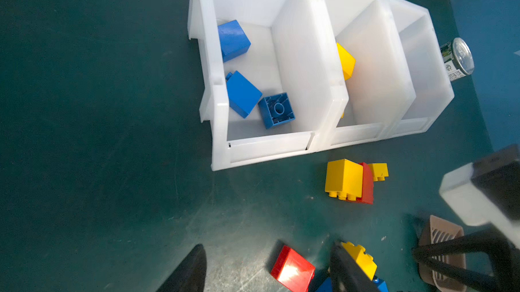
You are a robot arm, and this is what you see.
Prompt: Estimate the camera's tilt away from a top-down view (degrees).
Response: 24

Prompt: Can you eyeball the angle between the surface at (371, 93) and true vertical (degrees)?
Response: 1

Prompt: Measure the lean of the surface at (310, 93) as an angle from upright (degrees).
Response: 2

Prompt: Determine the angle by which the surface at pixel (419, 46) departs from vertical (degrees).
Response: 1

